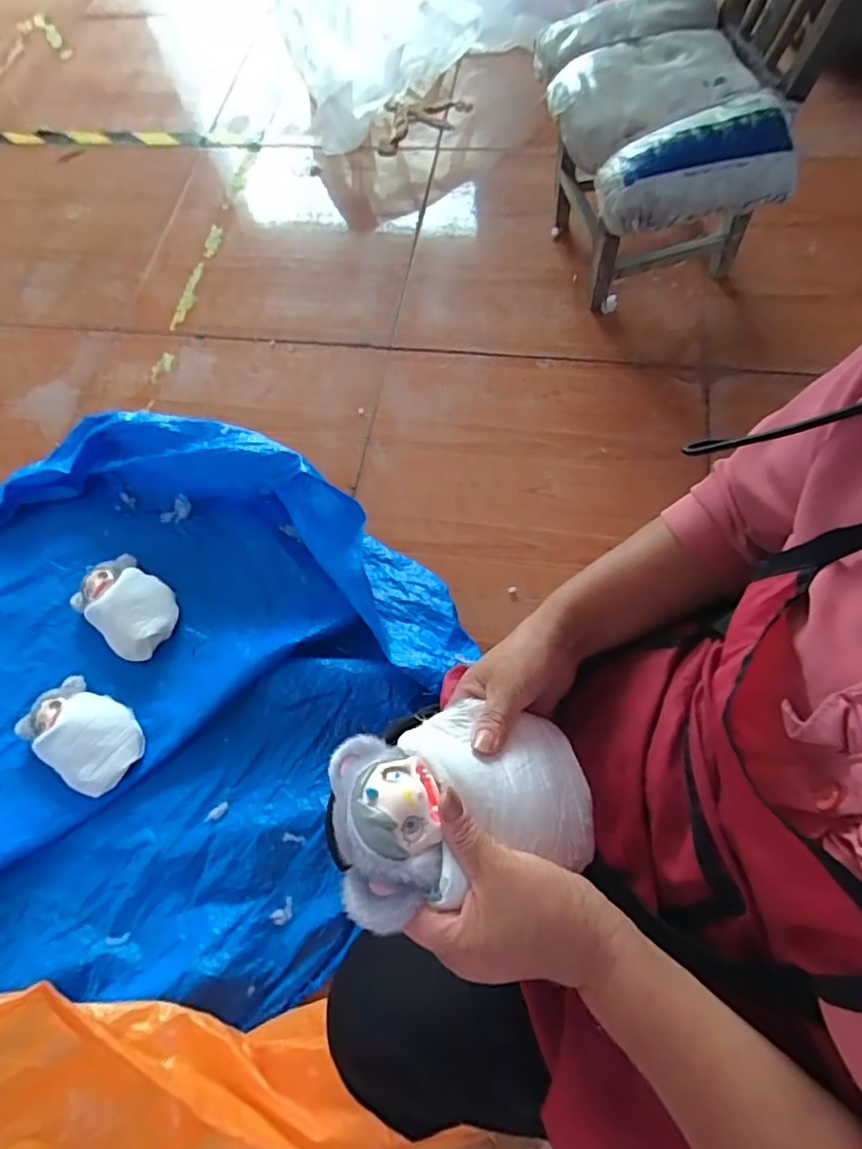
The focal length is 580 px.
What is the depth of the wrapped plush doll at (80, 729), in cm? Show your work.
Endpoints: (41, 695), (127, 773)
Actual size ≈ 17.5 cm
Size in pixels = sqrt((127 - 41)^2 + (773 - 695)^2) = 116 px
Distance = focal length * actual size / size in pixels = 580 * 17.5 / 116 = 87.5 cm
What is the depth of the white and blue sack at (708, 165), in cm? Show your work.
Endpoints: (597, 199), (794, 143)
Actual size ≈ 30.0 cm
Size in pixels = sqrt((794 - 597)^2 + (199 - 143)^2) = 205 px
Distance = focal length * actual size / size in pixels = 580 * 30.0 / 205 = 84.9 cm
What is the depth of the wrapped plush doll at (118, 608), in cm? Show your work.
Endpoints: (90, 570), (163, 642)
Actual size ≈ 16.9 cm
Size in pixels = sqrt((163 - 90)^2 + (642 - 570)^2) = 103 px
Distance = focal length * actual size / size in pixels = 580 * 16.9 / 103 = 95.2 cm
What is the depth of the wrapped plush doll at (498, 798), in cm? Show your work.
Endpoints: (335, 850), (582, 768)
Actual size ≈ 17.9 cm
Size in pixels = sqrt((582 - 335)^2 + (850 - 768)^2) = 260 px
Distance = focal length * actual size / size in pixels = 580 * 17.9 / 260 = 39.9 cm
